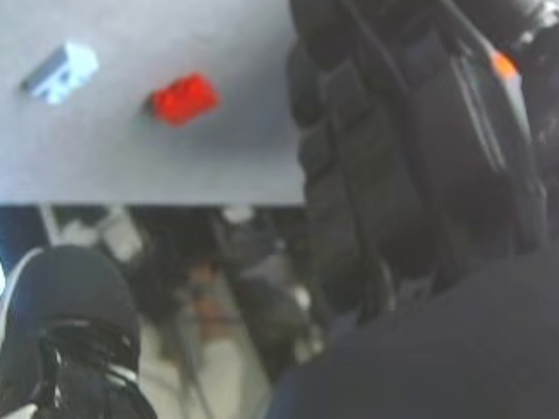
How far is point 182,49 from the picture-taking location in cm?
31.9

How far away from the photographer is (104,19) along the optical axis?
279 mm

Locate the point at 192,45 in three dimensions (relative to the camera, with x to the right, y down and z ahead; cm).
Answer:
(-4.6, -8.8, 31.8)

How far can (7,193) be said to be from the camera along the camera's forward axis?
396 mm

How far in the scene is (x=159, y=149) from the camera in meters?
0.414

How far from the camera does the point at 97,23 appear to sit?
0.918ft

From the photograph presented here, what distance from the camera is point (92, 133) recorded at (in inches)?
14.42

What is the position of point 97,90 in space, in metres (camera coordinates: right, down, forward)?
(-0.096, -0.064, 0.328)

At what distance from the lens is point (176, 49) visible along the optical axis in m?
0.317

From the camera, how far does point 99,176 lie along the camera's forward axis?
419 mm

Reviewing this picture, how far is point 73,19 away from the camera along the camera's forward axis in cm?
27.3
